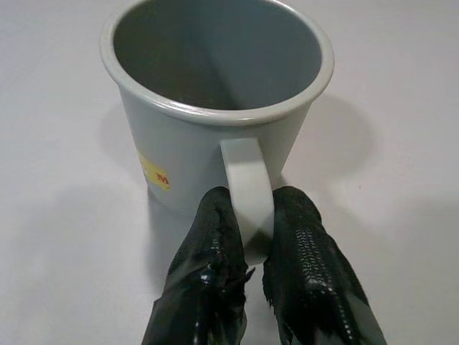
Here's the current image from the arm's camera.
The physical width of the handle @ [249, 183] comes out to 1.1 cm.
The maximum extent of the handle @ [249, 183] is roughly 3.6 cm.
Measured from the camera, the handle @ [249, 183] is 7.9 cm away.
